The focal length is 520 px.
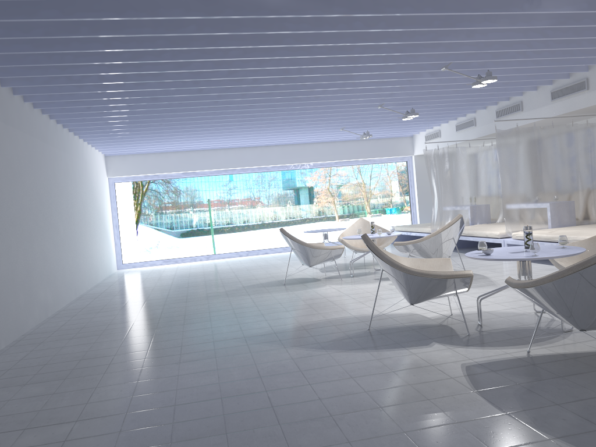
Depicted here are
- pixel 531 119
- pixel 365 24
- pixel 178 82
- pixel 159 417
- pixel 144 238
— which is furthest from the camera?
pixel 144 238

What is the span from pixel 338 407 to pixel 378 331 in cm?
148

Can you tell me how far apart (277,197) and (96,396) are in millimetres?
10624

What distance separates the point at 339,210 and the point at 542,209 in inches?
270

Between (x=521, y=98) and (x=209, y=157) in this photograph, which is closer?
(x=521, y=98)

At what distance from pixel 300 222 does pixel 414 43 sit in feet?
28.5

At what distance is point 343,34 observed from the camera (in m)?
4.70

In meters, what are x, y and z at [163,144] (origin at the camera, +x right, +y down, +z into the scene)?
(-2.65, -1.55, 10.16)

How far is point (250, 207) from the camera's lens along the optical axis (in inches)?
527

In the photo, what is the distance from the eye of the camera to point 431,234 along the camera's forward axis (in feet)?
20.2

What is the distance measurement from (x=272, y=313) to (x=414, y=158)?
828 centimetres

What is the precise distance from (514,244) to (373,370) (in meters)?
4.95

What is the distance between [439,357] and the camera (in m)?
3.22

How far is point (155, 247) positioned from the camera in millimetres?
12923

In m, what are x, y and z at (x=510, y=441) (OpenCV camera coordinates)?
(0.85, 0.87, 2.07)

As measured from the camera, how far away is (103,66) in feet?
16.3

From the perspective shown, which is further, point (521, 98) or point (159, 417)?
point (521, 98)

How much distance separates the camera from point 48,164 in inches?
257

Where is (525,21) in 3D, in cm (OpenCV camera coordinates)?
(206, -183, 467)

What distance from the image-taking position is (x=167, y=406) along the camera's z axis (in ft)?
9.13

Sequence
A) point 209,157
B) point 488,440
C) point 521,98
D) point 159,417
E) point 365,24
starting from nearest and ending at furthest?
point 488,440 → point 159,417 → point 365,24 → point 521,98 → point 209,157

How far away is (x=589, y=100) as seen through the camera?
6.84 m

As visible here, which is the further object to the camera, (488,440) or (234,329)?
(234,329)
